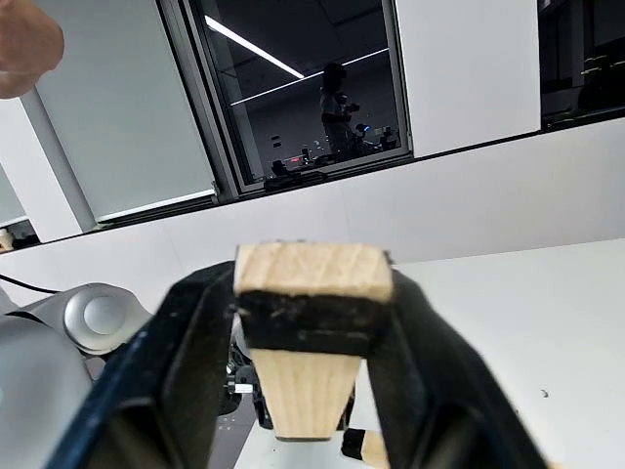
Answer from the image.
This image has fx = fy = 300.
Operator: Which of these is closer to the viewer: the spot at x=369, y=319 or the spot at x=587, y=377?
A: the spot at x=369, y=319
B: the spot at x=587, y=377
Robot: A
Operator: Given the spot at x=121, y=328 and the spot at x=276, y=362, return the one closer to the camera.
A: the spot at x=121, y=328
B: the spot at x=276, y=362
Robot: B
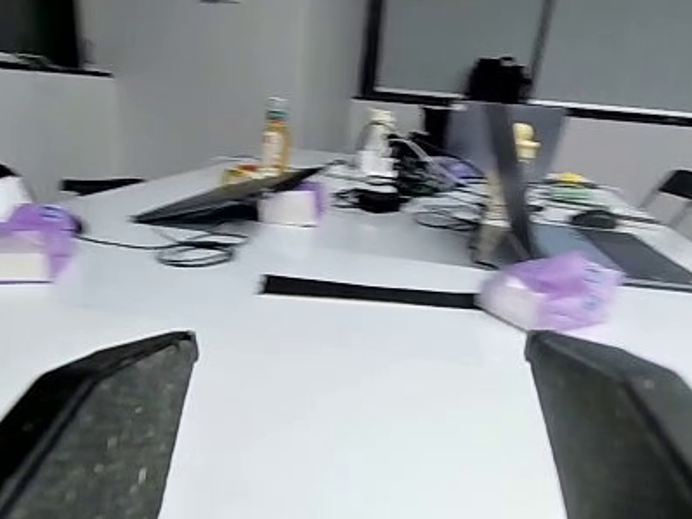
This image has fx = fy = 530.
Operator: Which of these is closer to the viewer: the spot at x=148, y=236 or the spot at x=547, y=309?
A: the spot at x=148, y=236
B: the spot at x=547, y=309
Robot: B
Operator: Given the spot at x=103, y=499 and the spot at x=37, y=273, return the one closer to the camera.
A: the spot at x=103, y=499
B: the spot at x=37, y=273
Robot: A
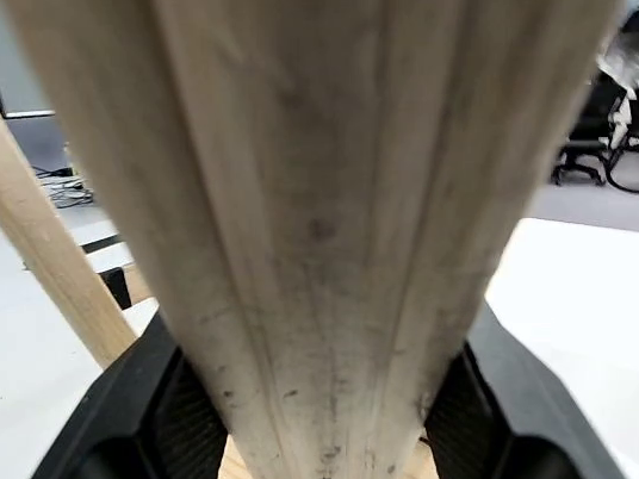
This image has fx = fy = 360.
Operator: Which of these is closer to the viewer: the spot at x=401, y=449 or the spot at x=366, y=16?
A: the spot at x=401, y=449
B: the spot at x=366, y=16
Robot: B
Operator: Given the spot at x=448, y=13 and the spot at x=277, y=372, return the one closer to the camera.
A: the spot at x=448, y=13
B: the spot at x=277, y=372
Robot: A
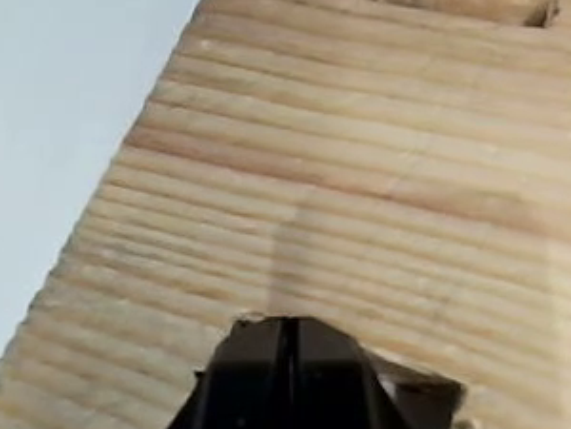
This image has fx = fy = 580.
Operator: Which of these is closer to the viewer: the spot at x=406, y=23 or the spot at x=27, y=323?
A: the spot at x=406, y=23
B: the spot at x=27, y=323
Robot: B
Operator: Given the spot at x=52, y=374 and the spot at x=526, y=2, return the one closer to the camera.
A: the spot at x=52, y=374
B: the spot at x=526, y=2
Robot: A
